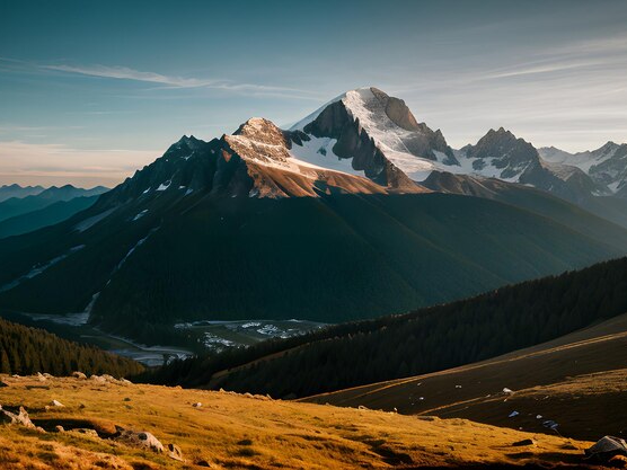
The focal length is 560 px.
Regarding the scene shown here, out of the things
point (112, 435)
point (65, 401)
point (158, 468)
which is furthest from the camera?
point (65, 401)

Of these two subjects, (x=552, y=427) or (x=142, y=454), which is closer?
(x=142, y=454)

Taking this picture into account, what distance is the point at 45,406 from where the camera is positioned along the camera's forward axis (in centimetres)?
4577

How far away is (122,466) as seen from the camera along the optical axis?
107 ft

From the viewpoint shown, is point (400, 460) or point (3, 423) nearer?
point (3, 423)

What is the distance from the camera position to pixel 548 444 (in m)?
52.1

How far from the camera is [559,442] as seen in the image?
176ft

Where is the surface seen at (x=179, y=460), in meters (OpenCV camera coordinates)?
(-8.89, 14.99, 37.42)

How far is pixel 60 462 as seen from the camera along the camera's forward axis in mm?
30806

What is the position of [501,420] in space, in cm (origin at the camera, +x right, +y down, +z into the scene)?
(2345, 2324, 7058)

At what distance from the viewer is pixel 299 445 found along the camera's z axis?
46526 millimetres

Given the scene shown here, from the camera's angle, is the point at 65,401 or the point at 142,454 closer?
the point at 142,454

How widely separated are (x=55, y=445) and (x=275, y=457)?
1620 centimetres

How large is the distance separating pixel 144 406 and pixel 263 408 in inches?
686

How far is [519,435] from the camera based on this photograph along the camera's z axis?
5845cm

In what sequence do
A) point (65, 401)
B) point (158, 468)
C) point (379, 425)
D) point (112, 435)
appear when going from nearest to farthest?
1. point (158, 468)
2. point (112, 435)
3. point (65, 401)
4. point (379, 425)

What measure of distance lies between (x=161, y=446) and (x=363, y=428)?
77.8 feet

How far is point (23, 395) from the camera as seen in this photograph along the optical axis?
171 ft

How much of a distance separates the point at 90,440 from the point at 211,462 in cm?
824

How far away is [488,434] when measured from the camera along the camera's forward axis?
57.6m

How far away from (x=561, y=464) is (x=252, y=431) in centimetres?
2545

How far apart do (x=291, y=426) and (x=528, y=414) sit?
3176 cm

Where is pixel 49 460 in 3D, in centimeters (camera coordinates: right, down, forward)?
(-1448, 1234, 3077)
